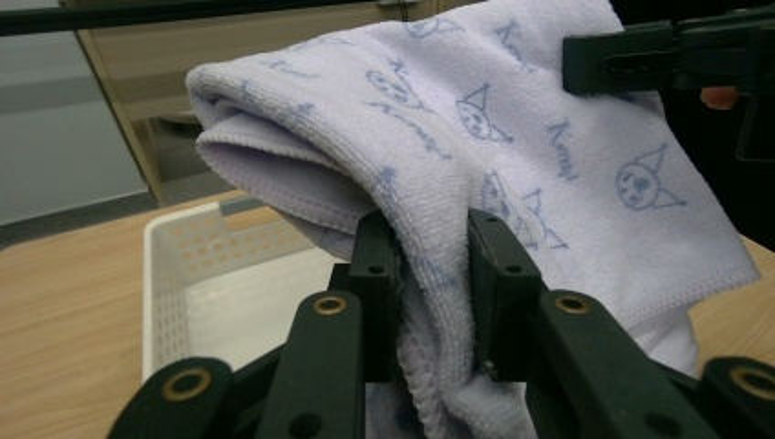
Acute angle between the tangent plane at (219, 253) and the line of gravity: 6 degrees
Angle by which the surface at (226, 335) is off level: 1 degree
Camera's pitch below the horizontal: 40 degrees
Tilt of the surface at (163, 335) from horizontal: 86 degrees
